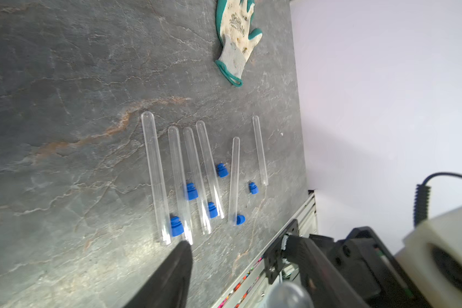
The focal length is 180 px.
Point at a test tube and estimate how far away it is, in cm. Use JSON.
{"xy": [147, 117], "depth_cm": 21.5}
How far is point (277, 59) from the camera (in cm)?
54.1
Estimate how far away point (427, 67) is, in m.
0.516
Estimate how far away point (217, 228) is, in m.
0.300
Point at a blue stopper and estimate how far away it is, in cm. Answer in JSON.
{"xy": [221, 168], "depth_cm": 30.8}
